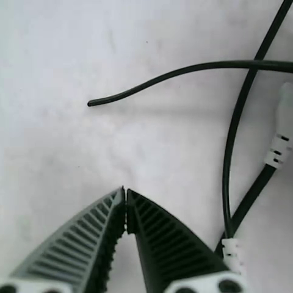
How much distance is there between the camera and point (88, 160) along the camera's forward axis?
0.599ft

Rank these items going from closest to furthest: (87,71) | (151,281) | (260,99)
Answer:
(151,281) < (260,99) < (87,71)

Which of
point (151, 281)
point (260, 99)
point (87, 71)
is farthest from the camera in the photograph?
point (87, 71)

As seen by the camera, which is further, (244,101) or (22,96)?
(22,96)

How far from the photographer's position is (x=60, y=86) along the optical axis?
198mm

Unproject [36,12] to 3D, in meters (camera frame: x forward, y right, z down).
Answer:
(0.215, -0.085, -0.104)

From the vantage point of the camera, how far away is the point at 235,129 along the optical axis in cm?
14.8

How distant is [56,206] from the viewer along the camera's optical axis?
18.9 centimetres

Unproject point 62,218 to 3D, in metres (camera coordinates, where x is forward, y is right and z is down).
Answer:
(0.186, -0.057, 0.049)

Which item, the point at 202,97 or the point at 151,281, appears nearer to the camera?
the point at 151,281

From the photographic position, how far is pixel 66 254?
85mm

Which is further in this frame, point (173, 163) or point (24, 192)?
point (24, 192)

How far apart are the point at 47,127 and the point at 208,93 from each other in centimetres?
11.6

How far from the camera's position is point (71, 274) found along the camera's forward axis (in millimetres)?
78

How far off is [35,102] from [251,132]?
0.153 m

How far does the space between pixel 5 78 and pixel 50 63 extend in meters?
0.046

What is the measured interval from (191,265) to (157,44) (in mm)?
133

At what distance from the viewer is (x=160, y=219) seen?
0.345 ft

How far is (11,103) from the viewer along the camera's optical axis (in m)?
0.216

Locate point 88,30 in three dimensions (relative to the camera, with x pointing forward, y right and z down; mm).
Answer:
(193, -41, -81)

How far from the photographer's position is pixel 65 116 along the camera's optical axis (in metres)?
0.194

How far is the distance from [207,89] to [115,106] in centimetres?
5.9

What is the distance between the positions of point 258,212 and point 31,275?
0.109 m
